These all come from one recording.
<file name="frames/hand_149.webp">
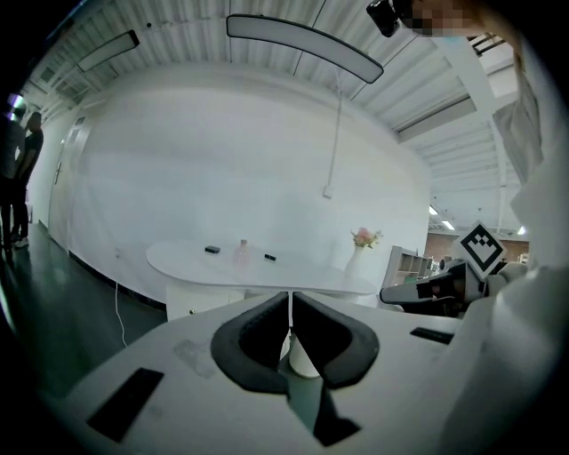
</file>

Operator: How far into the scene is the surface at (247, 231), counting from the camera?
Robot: The depth of the surface at (247, 231) is 941 millimetres.
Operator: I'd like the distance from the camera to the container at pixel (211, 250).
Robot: The camera is separated from the container at pixel (211, 250) by 617 millimetres.
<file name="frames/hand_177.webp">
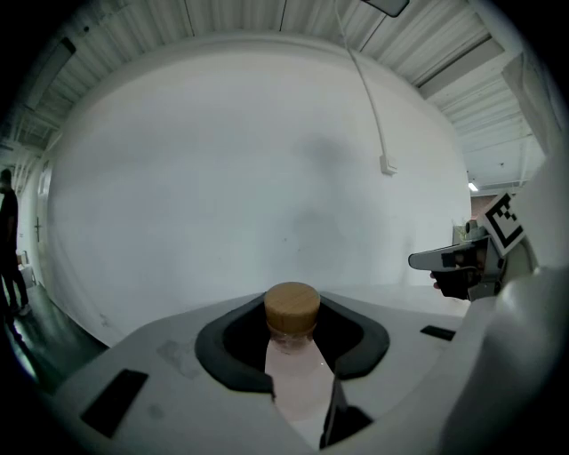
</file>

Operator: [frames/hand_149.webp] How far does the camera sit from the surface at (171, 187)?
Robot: Seen from the camera, the surface at (171, 187) lies at a depth of 799 millimetres.
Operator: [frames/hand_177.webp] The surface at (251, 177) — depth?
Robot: From where the picture was taken, the surface at (251, 177) is about 444 millimetres away.
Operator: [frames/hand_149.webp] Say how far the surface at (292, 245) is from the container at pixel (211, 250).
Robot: The surface at (292, 245) and the container at pixel (211, 250) sit about 574 millimetres from each other.
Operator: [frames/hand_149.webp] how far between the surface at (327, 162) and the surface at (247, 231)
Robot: The straight-line distance between the surface at (327, 162) and the surface at (247, 231) is 856 millimetres.
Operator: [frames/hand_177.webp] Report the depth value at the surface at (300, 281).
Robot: The distance between the lens and the surface at (300, 281) is 486 millimetres.
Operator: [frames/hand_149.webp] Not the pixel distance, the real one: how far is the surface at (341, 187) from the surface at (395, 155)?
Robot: Taking depth into account, the surface at (341, 187) and the surface at (395, 155) are 985 millimetres apart.
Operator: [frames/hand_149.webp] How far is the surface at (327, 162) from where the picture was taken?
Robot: By my estimate, the surface at (327, 162) is 1046 millimetres from the camera.
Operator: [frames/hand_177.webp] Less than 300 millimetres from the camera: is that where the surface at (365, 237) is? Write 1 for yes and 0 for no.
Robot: 0
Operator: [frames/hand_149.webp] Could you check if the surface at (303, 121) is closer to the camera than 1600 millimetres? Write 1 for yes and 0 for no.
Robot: 1
